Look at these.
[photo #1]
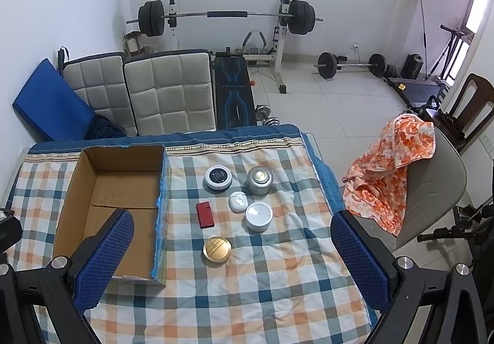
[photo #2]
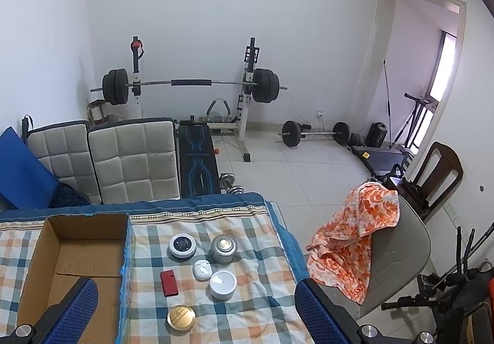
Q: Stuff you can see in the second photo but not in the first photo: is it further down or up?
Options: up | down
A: up
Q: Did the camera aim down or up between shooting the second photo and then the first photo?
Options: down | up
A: down
